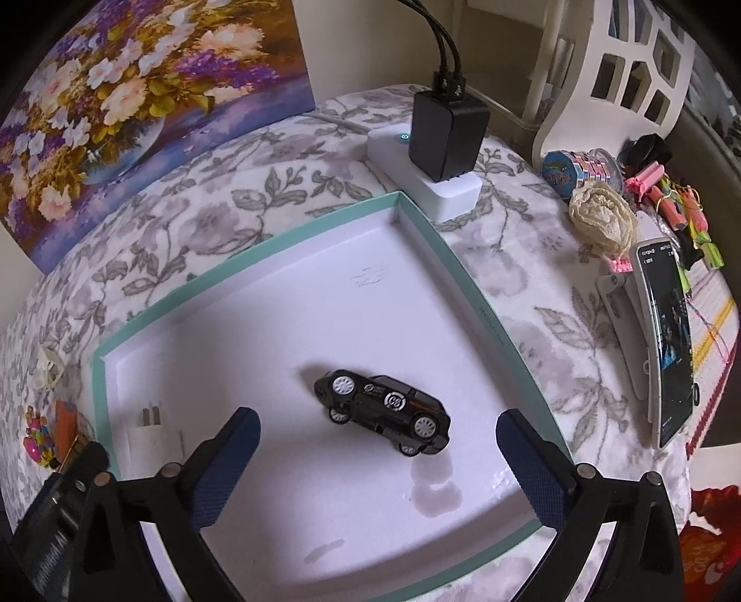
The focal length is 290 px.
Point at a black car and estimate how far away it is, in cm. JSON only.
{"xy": [387, 406], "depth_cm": 13.3}
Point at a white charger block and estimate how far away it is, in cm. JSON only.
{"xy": [448, 199], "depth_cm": 19.6}
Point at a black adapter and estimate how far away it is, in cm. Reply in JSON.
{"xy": [448, 130], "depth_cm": 14.7}
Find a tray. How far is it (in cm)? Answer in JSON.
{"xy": [328, 515], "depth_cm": 13.9}
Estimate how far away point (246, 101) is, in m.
0.255
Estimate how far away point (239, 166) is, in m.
0.261
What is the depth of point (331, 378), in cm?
13.8
